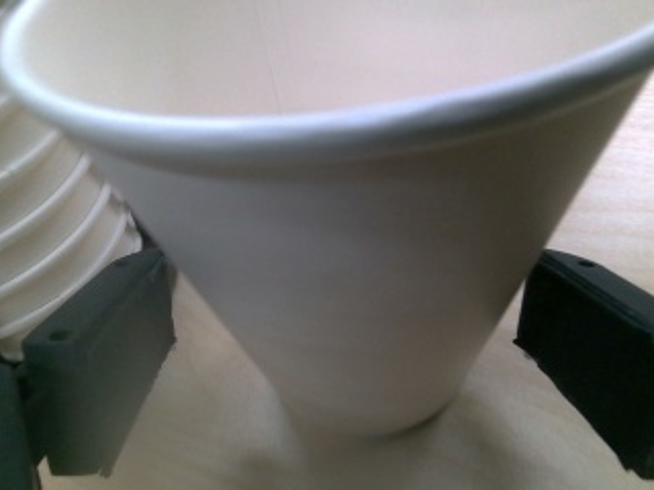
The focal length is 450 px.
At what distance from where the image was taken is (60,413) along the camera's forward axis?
63 millimetres

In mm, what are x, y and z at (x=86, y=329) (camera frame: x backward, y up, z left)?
(-64, -13, 36)

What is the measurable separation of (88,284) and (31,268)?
0.052 meters

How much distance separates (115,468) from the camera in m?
0.120

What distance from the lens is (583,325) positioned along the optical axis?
78 millimetres

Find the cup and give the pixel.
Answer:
[354,235]

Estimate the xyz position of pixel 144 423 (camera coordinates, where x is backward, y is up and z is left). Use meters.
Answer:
(-0.129, -0.053, 0.054)

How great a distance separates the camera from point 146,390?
83mm

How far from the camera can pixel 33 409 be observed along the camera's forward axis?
0.060 m

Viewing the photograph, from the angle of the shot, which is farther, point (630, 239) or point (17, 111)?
point (630, 239)

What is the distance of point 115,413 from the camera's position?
0.234 ft

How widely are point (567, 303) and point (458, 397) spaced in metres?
0.054

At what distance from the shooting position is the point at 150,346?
0.270 ft

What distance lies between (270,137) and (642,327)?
0.065 metres

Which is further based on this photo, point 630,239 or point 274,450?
point 630,239

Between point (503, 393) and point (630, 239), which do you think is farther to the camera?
point (630, 239)

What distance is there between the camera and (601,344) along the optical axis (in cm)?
7.4

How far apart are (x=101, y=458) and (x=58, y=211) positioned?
74 millimetres
